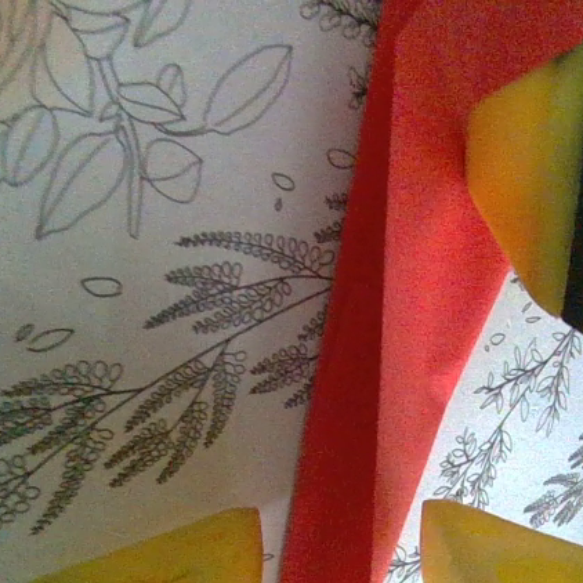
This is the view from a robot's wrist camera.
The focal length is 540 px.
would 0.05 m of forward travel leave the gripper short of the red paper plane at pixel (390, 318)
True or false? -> False
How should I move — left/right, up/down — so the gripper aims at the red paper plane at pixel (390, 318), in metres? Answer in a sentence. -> Aiming the tool tip at the red paper plane at pixel (390, 318) without moving forward requires 0.010 m right and 0.028 m up.
